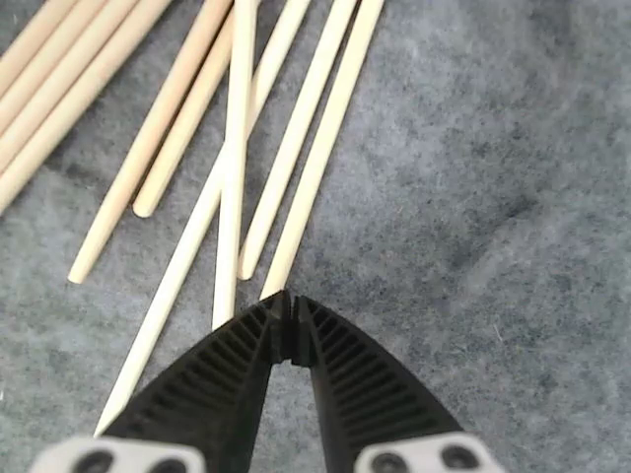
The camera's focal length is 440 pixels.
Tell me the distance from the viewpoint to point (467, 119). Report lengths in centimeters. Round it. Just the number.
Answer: 13
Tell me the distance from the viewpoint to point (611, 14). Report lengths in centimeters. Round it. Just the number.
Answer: 13
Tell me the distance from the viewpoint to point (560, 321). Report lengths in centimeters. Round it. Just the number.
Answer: 14
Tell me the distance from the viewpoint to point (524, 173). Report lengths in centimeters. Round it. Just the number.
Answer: 14
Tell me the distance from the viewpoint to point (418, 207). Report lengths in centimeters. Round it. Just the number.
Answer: 14
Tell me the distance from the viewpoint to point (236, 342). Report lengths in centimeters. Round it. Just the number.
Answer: 10
